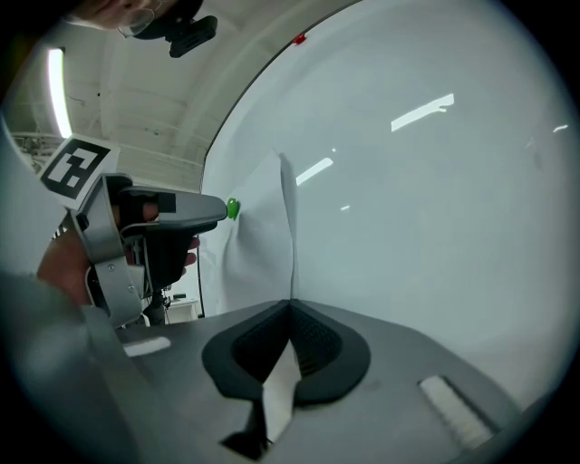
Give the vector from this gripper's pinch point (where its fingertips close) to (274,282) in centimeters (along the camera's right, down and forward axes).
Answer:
(-0.8, -0.6, 1.3)

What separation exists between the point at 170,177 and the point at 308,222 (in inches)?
133.53

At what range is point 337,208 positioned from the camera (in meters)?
0.084

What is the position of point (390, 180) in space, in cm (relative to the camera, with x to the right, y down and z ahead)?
(5.4, -2.7, 6.2)

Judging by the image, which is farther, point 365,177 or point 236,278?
point 236,278

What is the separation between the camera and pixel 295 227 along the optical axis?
0.350 feet

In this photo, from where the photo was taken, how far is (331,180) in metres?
0.088

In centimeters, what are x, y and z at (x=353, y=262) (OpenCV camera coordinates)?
(3.6, 1.8, 7.4)

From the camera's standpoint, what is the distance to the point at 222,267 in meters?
0.211

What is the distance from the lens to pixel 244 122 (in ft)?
0.694

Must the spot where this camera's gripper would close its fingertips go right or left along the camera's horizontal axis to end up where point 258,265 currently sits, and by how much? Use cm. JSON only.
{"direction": "left", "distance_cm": 2.6}

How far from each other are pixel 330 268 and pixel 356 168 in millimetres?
65

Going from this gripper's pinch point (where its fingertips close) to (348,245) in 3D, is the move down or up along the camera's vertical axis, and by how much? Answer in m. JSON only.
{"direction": "up", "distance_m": 0.044}

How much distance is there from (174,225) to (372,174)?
157mm

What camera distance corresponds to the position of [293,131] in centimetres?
11.8

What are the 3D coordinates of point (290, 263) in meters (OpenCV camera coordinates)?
(0.000, 0.026, 0.108)

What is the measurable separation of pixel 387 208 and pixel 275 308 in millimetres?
97

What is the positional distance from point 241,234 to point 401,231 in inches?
6.37

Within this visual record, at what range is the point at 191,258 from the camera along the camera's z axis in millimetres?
158

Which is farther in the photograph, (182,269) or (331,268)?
(182,269)

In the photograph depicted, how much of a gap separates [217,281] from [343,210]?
0.251 m

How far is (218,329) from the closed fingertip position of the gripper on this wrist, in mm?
57

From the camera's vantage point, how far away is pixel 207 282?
0.911ft

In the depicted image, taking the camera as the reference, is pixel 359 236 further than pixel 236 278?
No

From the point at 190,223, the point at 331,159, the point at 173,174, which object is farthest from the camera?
the point at 173,174

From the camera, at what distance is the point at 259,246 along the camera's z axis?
5.45 inches

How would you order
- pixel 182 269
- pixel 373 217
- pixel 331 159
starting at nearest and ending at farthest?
1. pixel 373 217
2. pixel 331 159
3. pixel 182 269
